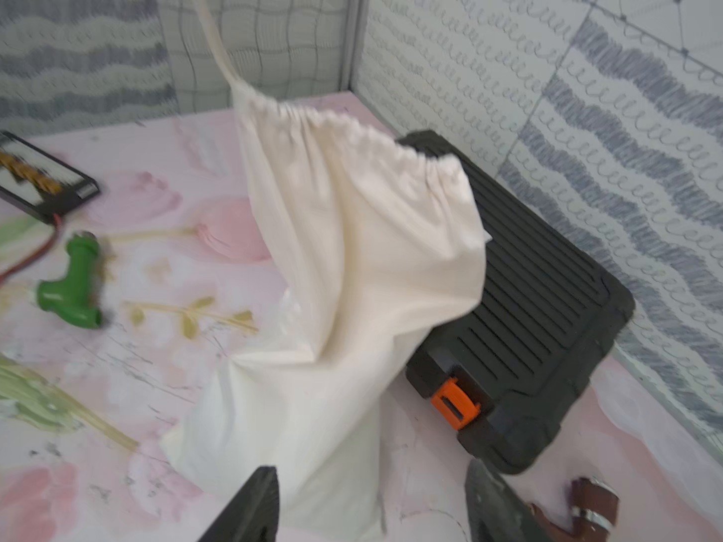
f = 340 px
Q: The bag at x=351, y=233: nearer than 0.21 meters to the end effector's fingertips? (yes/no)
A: yes
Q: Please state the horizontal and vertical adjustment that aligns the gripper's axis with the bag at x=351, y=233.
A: left 0.012 meters, up 0.034 meters
